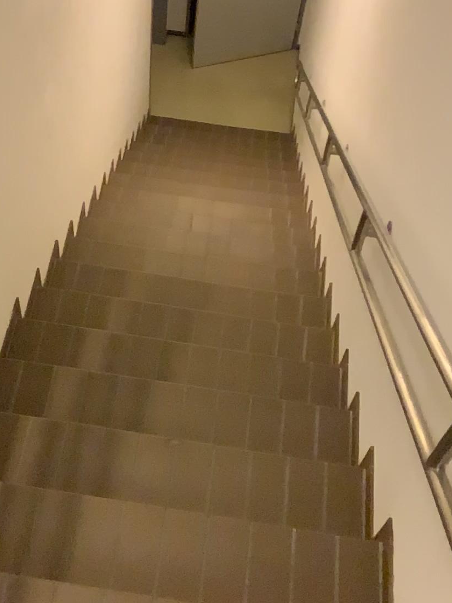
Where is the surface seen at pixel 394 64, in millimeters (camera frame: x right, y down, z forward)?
(551, -779, 2917)

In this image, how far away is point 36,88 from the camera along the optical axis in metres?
2.93

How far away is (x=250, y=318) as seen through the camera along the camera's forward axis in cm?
348

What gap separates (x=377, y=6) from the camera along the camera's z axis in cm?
342

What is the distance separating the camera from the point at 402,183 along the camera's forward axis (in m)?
2.54

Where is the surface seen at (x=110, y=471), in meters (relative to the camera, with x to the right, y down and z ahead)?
(-0.31, 0.46, 2.36)

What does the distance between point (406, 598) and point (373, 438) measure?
64 centimetres

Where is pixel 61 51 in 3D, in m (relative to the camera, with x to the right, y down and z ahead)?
(-0.62, -0.94, 3.25)

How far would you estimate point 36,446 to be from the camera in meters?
2.40

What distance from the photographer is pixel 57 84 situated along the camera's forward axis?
10.7ft

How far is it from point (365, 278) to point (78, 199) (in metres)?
1.75

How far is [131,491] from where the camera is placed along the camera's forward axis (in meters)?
2.29

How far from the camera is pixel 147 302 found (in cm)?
347

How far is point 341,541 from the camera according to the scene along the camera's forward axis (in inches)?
87.2
